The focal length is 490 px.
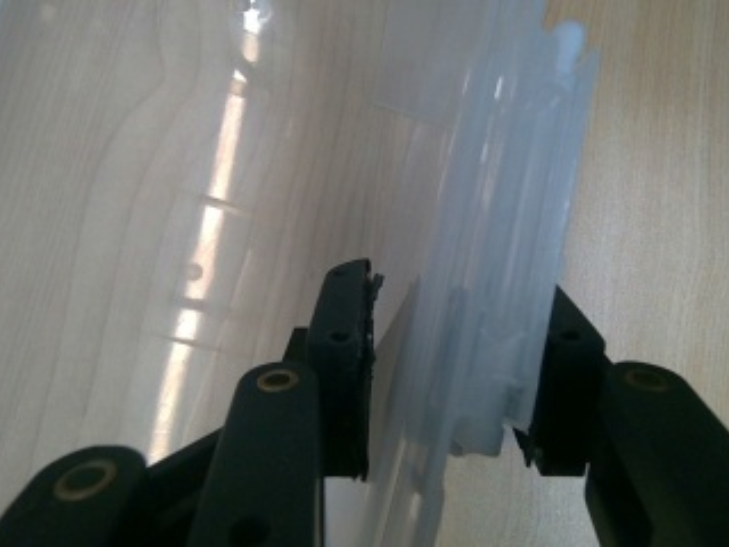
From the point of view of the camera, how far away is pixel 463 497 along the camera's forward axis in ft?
0.500

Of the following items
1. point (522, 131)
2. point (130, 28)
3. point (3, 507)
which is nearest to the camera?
point (522, 131)

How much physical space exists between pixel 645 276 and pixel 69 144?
0.641 feet

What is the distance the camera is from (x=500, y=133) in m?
0.072

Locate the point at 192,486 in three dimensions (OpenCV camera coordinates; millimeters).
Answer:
(-21, 26, 62)

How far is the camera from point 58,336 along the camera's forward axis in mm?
147

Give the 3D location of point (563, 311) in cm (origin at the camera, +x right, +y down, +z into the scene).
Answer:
(3.2, 0.6, 7.9)

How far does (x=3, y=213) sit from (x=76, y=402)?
0.201 ft

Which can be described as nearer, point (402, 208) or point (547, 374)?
point (547, 374)

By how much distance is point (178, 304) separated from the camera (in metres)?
0.152

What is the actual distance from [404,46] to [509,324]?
0.134 metres

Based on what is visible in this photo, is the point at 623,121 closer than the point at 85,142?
No

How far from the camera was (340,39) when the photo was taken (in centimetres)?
17.0

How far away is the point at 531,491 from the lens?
15.5 centimetres

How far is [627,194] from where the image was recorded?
17.3 centimetres

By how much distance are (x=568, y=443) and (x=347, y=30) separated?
151 mm

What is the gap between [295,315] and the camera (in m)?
0.155

